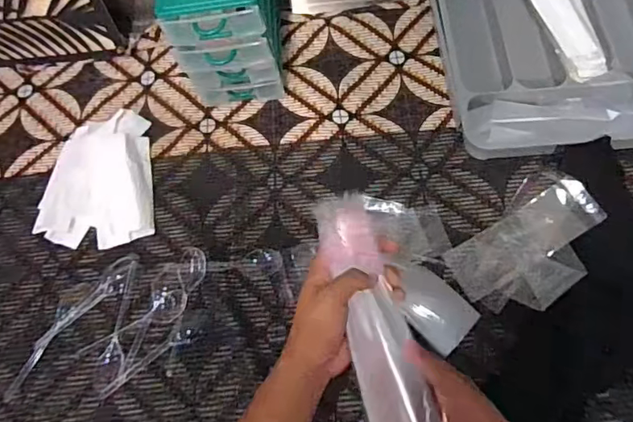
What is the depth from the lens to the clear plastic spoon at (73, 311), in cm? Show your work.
Edge pixels: (135, 255), (5, 402)
Physical size across the line of sight ≈ 25.1 cm
Size in the image = sqrt((135 - 5)^2 + (402 - 255)^2) = 196 px
Focal length ≈ 500 px
Depth = focal length * physical size / size in the image = 500 * 25.1 / 196 = 64.0 cm
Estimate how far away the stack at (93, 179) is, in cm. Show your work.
Edge pixels: (121, 108), (120, 245)
Physical size across the line of sight ≈ 20.0 cm
Size in the image = sqrt((121 - 120)^2 + (245 - 108)^2) = 137 px
Depth = focal length * physical size / size in the image = 500 * 20.0 / 137 = 73.0 cm
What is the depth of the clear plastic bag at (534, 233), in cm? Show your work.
Edge pixels: (470, 300), (589, 192)
Physical size across the line of sight ≈ 20.4 cm
Size in the image = sqrt((589 - 470)^2 + (300 - 192)^2) = 161 px
Depth = focal length * physical size / size in the image = 500 * 20.4 / 161 = 63.4 cm
